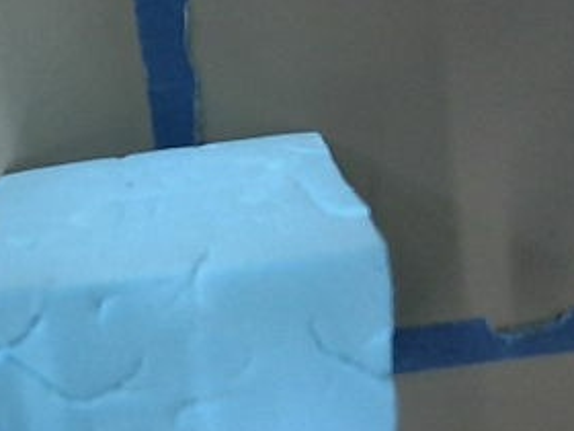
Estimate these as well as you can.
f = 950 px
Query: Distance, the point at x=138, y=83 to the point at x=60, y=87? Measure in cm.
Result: Somewhere around 1.5 centimetres.
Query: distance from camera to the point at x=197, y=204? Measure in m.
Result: Looks like 0.146 metres.
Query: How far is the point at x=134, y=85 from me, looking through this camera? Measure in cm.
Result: Roughly 17.4 centimetres.
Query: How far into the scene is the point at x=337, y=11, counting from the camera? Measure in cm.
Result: Roughly 17.4 centimetres.
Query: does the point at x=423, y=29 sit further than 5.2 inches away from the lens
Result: Yes
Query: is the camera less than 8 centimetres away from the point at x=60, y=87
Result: No
